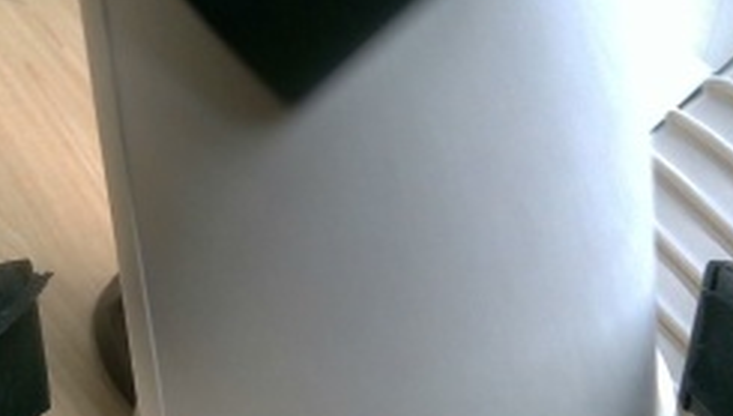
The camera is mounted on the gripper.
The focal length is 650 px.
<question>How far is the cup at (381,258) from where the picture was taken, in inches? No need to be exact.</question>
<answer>About 3 in.</answer>
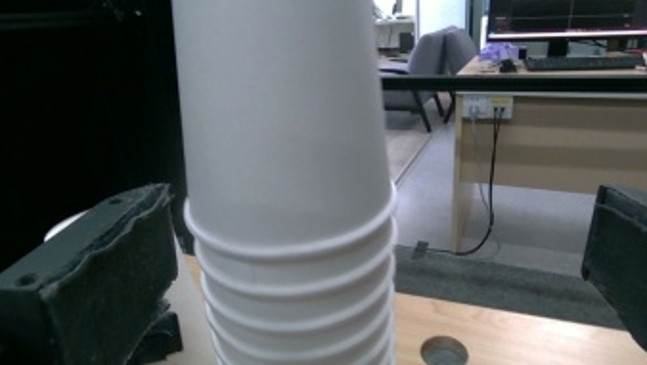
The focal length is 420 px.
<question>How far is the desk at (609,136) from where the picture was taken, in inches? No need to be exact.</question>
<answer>About 53 in.</answer>
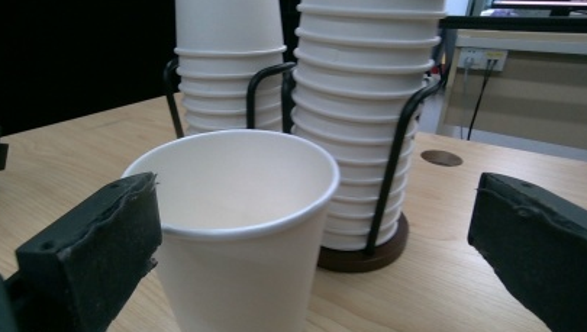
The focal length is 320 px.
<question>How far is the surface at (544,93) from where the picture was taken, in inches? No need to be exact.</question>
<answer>About 50 in.</answer>
